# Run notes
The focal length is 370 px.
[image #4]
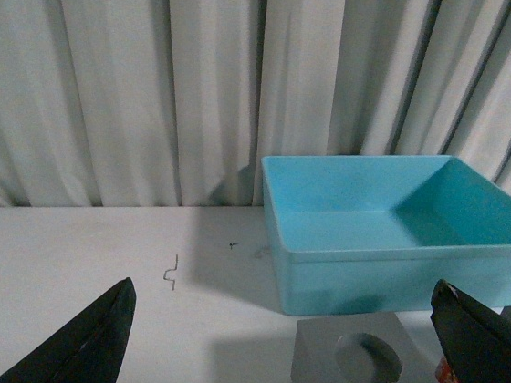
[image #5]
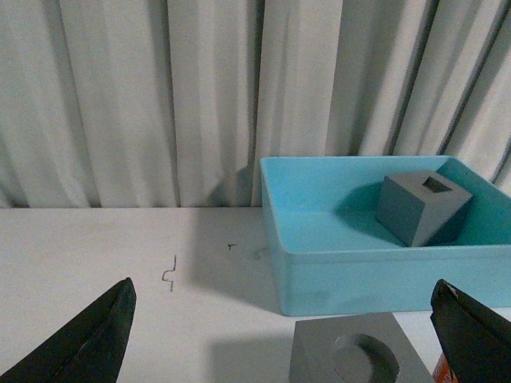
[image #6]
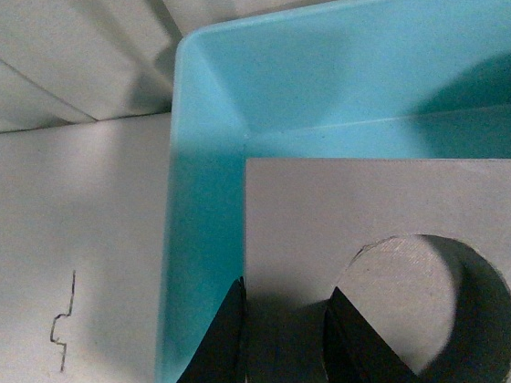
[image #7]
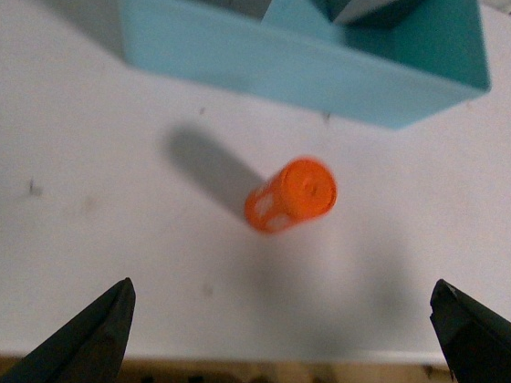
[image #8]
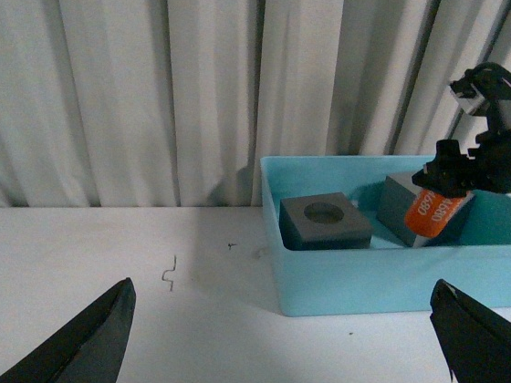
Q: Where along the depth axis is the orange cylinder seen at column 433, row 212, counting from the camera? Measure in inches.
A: 15.0 in
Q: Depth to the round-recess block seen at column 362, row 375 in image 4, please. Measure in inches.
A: 11.1 in
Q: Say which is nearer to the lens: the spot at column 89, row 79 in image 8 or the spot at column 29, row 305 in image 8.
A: the spot at column 29, row 305 in image 8
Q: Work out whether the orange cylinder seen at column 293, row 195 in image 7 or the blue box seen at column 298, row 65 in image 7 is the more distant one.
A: the blue box
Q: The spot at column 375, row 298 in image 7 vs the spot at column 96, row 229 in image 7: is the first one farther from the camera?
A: yes
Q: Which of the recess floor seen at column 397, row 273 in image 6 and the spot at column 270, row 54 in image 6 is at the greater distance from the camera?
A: the spot at column 270, row 54 in image 6
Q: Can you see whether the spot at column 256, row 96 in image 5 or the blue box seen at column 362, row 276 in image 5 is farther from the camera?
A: the spot at column 256, row 96 in image 5
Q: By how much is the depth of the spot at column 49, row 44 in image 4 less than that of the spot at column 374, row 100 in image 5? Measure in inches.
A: 3.1 in
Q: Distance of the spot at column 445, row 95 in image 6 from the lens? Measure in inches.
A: 9.4 in
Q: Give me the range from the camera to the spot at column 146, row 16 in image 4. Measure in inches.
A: 18.2 in
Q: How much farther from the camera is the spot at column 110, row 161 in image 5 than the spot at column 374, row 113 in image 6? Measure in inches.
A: 12.3 in
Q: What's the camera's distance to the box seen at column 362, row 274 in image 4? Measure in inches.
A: 15.2 in
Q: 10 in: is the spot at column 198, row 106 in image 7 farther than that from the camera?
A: yes
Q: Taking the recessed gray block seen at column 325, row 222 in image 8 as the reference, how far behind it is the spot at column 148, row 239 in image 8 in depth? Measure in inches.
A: 3.2 in
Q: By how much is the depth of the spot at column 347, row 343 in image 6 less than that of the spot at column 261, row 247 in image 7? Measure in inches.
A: 9.8 in
